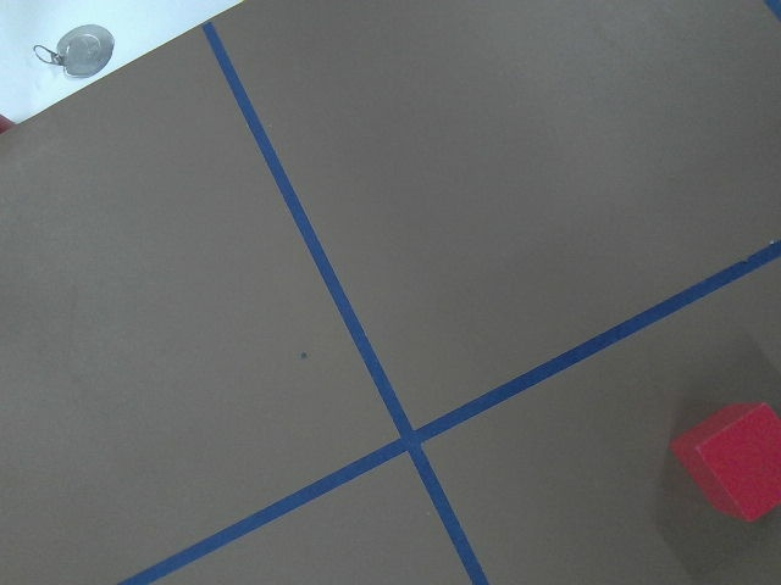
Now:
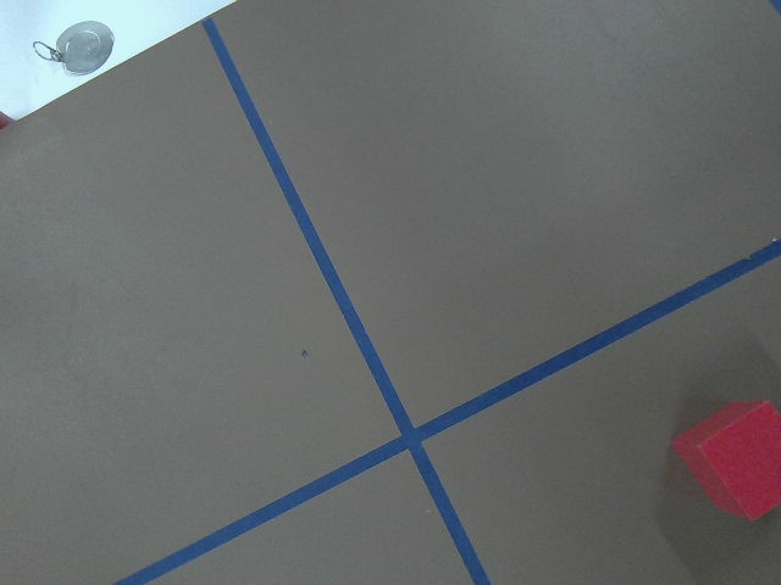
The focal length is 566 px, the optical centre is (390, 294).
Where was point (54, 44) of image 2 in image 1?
[55, 48]
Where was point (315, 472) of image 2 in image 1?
[315, 474]
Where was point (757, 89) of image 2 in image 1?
[755, 91]
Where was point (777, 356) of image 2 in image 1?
[776, 358]
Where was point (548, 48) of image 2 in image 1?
[546, 51]
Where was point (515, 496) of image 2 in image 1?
[514, 498]
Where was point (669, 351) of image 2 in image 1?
[667, 353]
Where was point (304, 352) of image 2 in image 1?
[304, 355]
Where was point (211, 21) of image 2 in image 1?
[211, 25]
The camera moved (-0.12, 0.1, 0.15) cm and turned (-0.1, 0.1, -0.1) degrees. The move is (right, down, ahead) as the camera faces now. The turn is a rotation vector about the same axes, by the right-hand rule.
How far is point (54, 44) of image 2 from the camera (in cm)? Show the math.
In image 1: (55, 48)
Lens distortion: small
Corrected for the turn = (55, 48) rotated by (0.1, -0.1, 0.1) degrees = (54, 46)
Disparity in y = 46 - 44 = 2 px, too small to triangulate
Estimated depth: about 62.8 cm
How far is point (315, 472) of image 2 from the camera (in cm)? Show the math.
In image 1: (315, 474)
Lens distortion: small
Corrected for the turn = (315, 474) rotated by (0.1, -0.1, 0.1) degrees = (314, 473)
Disparity in x = 314 - 315 = -1 px, too small to triangulate
Estimated depth: about 40.9 cm
